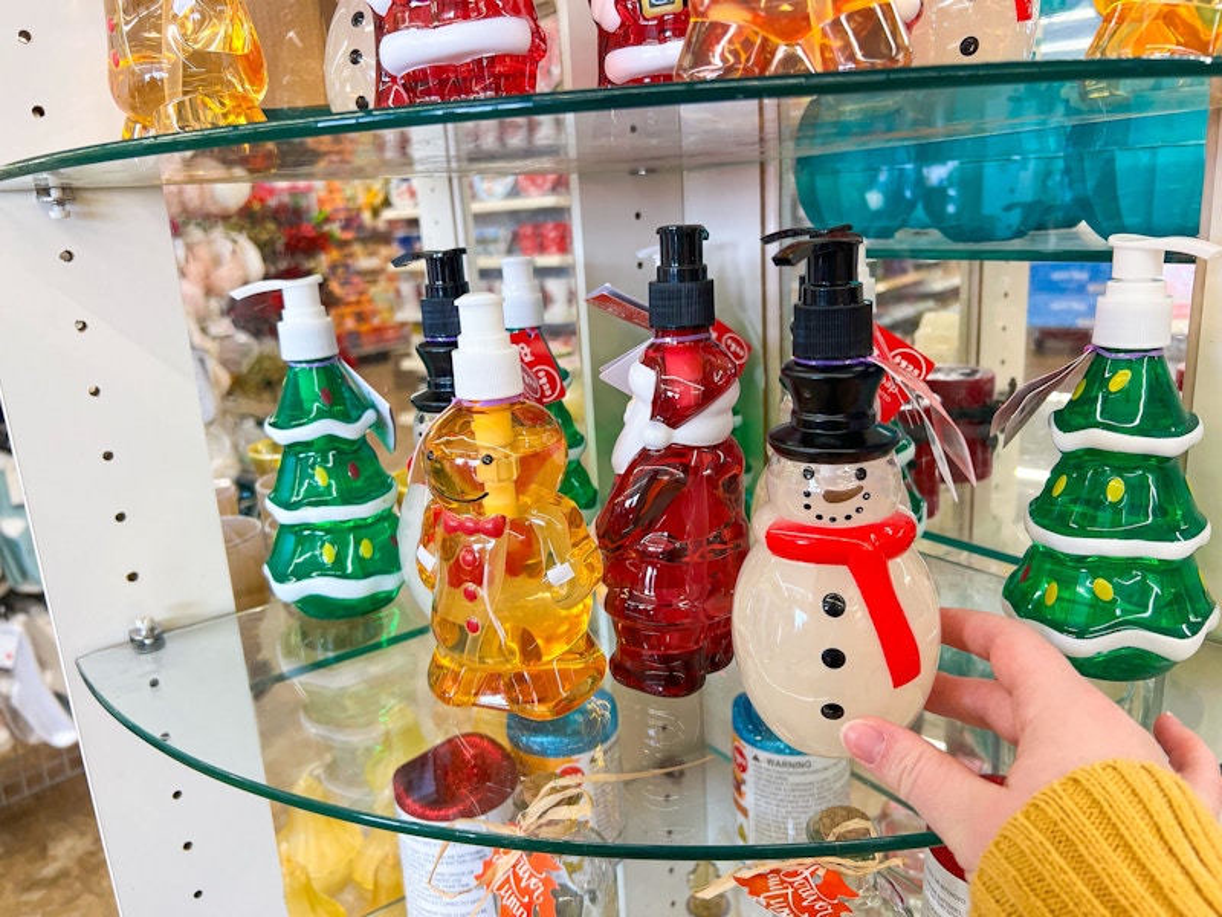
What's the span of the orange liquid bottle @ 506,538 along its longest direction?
18.6 cm
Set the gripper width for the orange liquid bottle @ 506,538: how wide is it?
7.2 cm
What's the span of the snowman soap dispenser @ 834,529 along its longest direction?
20.3 cm
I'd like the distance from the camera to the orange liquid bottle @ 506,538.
61.7 cm
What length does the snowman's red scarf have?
7.8 cm
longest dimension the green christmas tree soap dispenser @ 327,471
17.0 cm
